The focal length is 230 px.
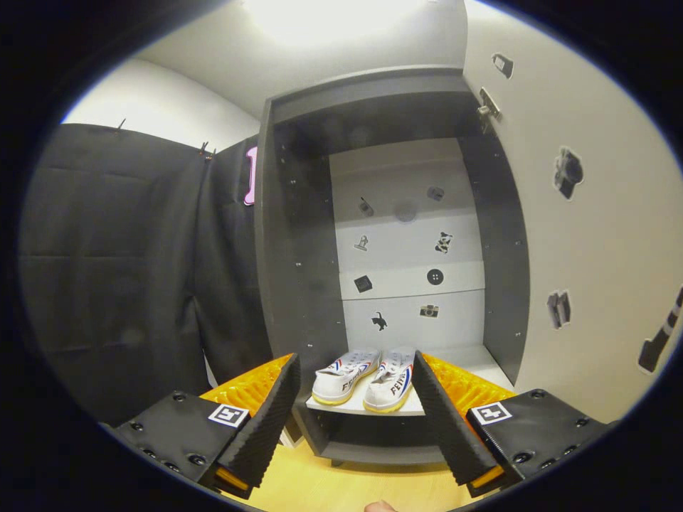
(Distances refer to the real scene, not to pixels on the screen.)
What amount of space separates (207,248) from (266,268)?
0.618 meters

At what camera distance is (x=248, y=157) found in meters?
0.778

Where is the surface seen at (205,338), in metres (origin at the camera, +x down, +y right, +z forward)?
(0.353, -0.534, 0.741)

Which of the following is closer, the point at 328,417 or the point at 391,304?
the point at 328,417

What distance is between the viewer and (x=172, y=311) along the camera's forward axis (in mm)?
664

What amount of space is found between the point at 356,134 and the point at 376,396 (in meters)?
0.577

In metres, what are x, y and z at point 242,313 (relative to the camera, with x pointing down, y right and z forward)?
(0.218, -0.337, 0.712)

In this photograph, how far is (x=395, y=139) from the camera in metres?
0.506

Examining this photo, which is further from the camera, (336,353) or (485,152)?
(336,353)

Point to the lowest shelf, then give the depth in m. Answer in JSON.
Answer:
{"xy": [468, 360], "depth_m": 0.382}

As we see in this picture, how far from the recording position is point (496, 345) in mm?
348

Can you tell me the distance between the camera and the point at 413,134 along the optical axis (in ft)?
1.540

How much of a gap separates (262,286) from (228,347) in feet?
2.024

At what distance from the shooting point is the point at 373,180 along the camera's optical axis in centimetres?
55.7

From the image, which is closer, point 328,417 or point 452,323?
point 328,417

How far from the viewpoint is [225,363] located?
0.715m

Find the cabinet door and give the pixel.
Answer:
(595, 235)

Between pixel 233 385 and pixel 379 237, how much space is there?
485mm

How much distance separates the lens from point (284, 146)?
37.4 cm

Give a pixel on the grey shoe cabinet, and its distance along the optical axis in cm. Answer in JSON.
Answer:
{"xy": [297, 284], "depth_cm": 36.8}
